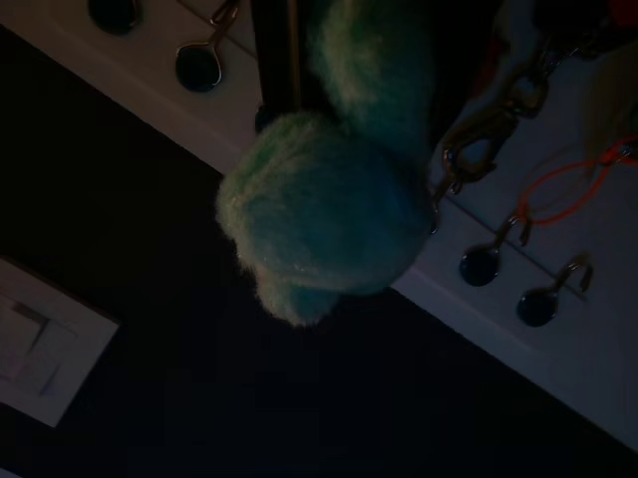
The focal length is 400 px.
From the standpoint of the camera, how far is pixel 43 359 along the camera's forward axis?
257 mm

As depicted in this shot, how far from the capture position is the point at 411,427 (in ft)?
0.910

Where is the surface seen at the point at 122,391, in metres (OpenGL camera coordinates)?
(-0.137, -0.101, -0.272)

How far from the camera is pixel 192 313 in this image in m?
0.255

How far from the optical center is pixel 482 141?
198 mm

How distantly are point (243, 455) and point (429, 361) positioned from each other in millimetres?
151

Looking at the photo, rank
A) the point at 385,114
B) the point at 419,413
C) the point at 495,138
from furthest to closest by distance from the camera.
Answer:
the point at 419,413 > the point at 495,138 > the point at 385,114

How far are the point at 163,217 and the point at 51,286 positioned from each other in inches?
3.42

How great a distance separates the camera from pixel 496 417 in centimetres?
27.1

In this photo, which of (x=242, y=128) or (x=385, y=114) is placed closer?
(x=385, y=114)

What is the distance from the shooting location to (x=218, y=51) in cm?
19.3

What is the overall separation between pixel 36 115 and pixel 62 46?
43 mm

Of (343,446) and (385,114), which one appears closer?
(385,114)

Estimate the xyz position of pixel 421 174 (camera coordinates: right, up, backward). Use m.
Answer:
(0.016, 0.011, -0.062)

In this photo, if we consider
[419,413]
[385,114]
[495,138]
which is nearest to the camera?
[385,114]

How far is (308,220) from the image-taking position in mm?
60

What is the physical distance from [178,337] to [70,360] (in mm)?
73

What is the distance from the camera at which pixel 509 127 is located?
0.192m

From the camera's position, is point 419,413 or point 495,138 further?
point 419,413

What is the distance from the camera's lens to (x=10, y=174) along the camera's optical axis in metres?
0.228

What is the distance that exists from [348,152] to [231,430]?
0.274 meters

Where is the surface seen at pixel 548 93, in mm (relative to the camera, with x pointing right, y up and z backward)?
(111, 74, -190)

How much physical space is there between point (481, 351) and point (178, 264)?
0.199 metres
